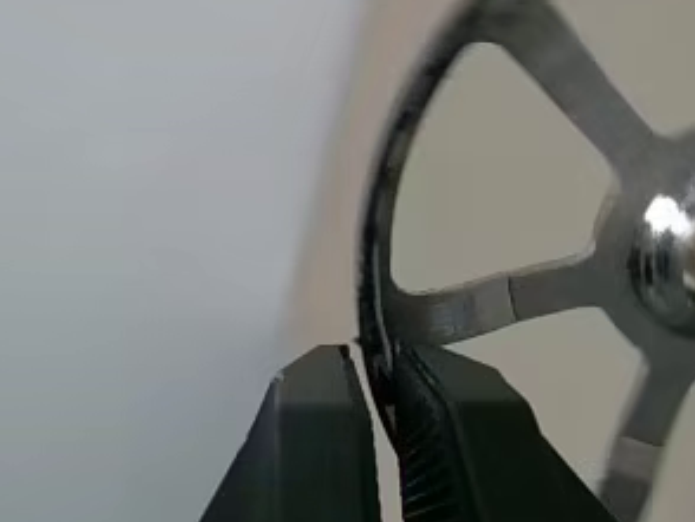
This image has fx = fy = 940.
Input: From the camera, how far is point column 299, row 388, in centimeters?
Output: 8.1 cm, roughly.
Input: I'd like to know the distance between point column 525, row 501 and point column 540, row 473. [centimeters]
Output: About 0.4 cm.
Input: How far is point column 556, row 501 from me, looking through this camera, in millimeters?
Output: I'd estimate 71 mm.
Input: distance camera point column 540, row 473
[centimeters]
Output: About 7.3 cm from the camera.
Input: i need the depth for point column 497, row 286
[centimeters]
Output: Somewhere near 10.0 cm.
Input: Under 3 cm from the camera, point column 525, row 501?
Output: no
